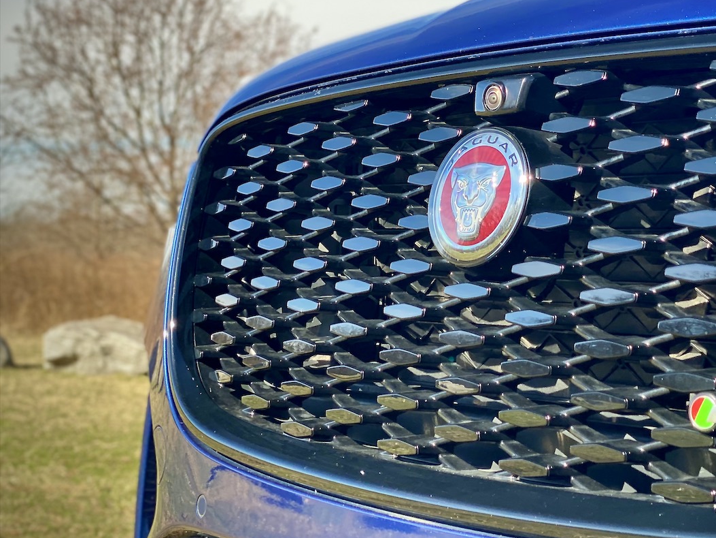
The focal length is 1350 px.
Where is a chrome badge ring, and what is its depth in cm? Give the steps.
Pixel: (479, 197)
Edge pixels: (456, 263), (502, 130)
Span in pixels = √((502 - 456)² + (263 - 130)²) = 141 px
Physical span ≈ 9.0 cm
Distance = focal length · physical span / span in pixels = 1350 · 9.0 / 141 = 86.2 cm
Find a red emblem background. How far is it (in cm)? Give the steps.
Pixel: (497, 204)
Edge pixels: (458, 243), (493, 147)
Span in pixels = √((493 - 458)² + (243 - 147)²) = 102 px
Physical span ≈ 6.6 cm
Distance = focal length · physical span / span in pixels = 1350 · 6.6 / 102 = 87.4 cm
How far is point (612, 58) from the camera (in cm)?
83.4
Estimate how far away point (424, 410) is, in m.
0.902
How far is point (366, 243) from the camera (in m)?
0.949
